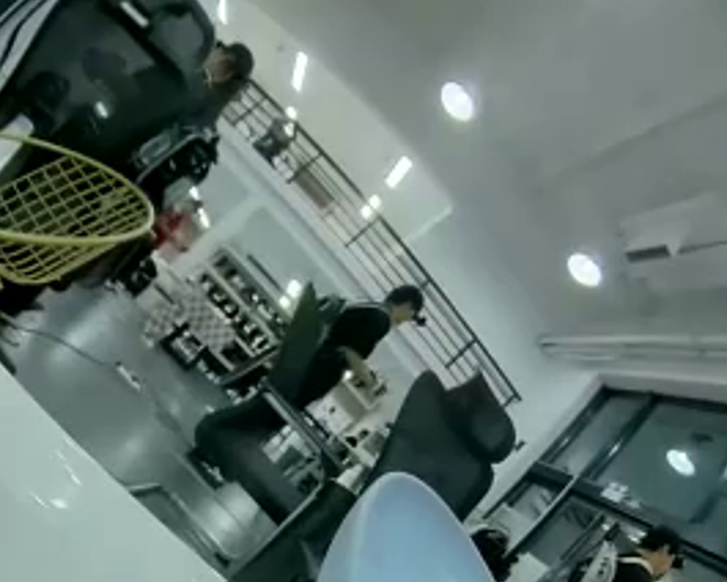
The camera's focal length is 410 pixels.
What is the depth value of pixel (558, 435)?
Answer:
528.2 centimetres
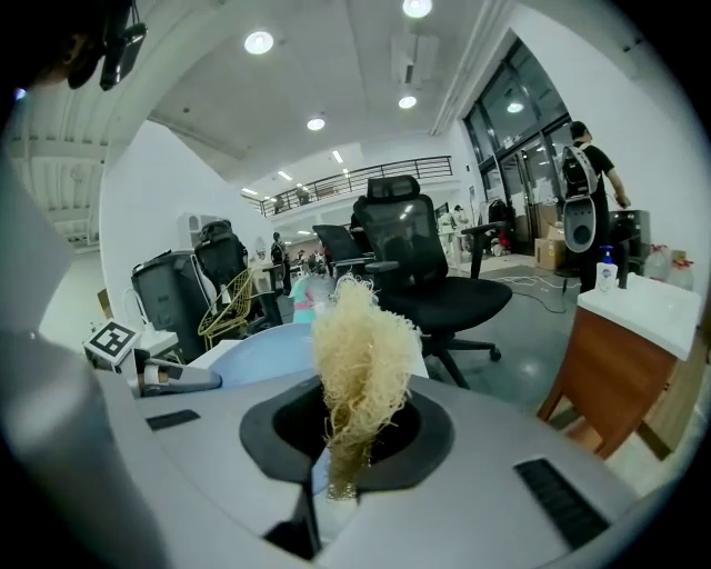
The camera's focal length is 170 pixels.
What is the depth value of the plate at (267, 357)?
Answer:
24.2 centimetres
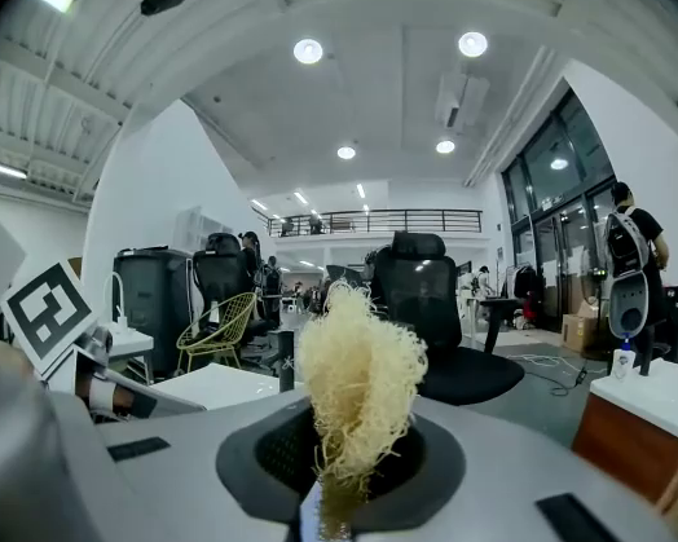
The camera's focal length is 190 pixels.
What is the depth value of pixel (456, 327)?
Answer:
94.5 centimetres
